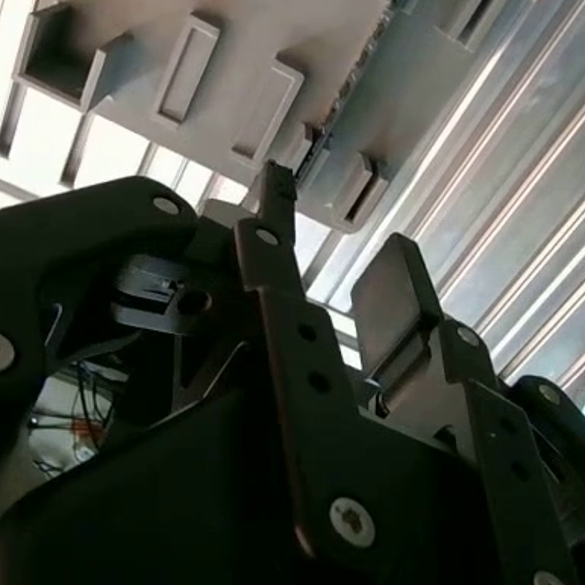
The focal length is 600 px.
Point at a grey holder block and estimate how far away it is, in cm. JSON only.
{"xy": [52, 67], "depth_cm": 30.3}
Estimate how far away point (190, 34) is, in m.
0.30
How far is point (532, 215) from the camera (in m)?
0.36
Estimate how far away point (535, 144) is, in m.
0.34
